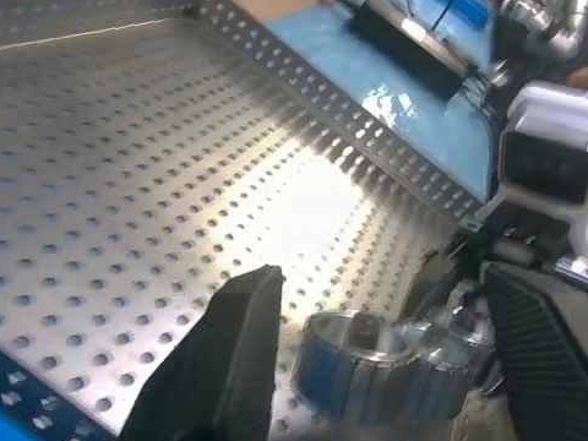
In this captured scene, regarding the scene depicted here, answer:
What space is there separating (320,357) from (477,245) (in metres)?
0.122

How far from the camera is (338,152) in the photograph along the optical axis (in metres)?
0.470

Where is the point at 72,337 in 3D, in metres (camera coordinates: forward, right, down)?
(0.226, -0.102, 0.054)

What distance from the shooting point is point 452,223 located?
0.479 meters

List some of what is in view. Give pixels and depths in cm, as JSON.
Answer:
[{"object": "rollers", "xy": [361, 361], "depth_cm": 14.2}]

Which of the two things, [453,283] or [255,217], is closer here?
[453,283]

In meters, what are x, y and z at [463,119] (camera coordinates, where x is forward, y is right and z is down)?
(0.784, 0.285, -0.170)

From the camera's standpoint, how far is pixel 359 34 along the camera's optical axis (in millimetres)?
793

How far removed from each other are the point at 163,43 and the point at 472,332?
1.262 ft

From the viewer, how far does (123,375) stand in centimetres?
22.6

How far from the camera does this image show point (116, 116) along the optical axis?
0.348m

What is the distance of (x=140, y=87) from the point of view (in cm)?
38.6

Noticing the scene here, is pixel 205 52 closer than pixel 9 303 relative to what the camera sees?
No

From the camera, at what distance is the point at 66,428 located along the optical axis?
0.185 m

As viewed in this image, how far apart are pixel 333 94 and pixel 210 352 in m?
0.450

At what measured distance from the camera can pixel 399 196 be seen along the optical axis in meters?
0.465

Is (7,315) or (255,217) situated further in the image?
(255,217)

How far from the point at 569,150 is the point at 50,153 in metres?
0.281
